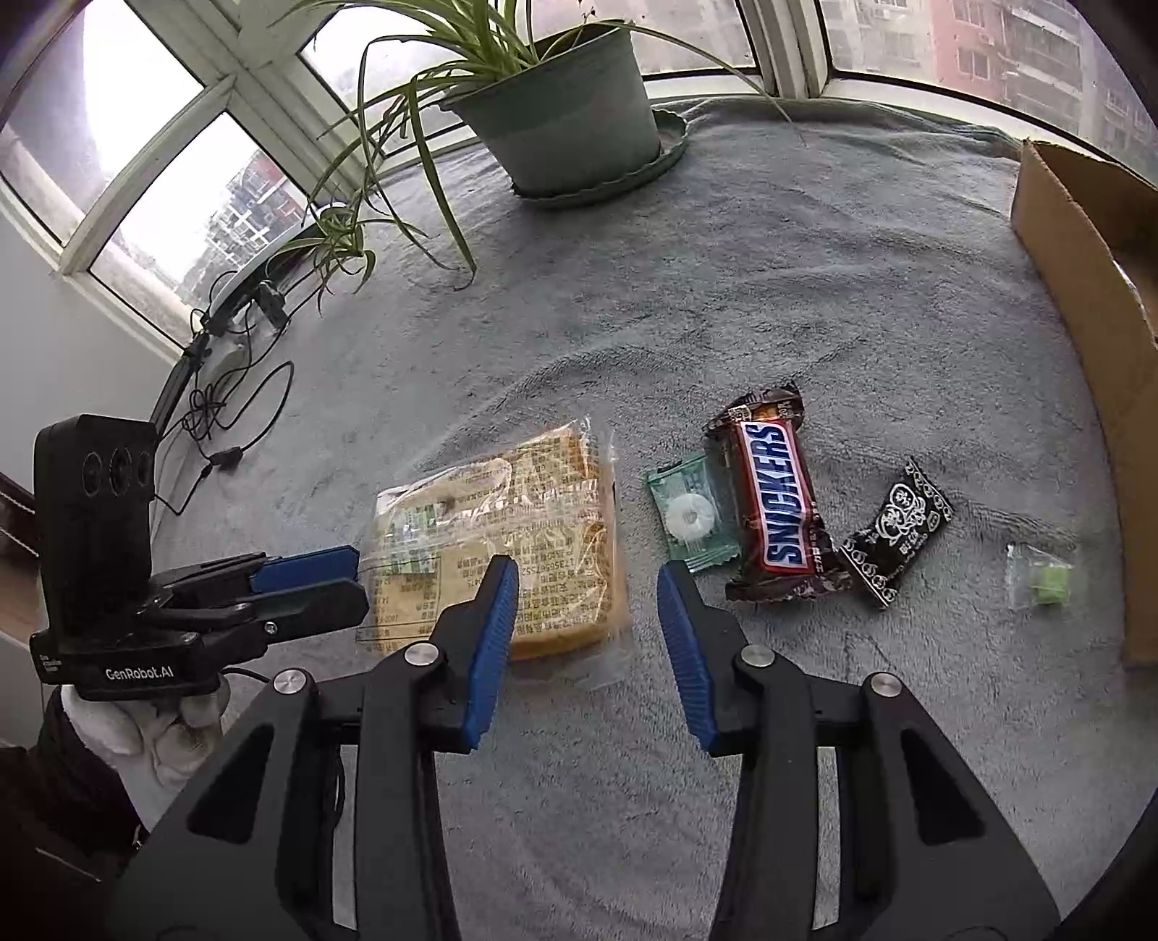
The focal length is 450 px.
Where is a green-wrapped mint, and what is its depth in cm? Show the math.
Location: (688, 514)
Opposite edges: (664, 525), (720, 504)
Apparent size = √((720 − 664)² + (525 − 504)²) = 60 px
Real size ≈ 2.2 cm
Depth = focal length × real size ÷ apparent size = 450 × 2.2 ÷ 60 = 16.5 cm
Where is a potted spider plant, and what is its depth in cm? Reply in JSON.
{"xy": [571, 108], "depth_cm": 21.5}
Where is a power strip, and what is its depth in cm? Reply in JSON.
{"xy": [271, 307], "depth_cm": 43.0}
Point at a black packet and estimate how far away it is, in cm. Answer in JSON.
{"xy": [902, 528], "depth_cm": 11.8}
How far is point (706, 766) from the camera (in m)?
0.119
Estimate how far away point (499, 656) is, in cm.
8.8
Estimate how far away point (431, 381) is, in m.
0.262
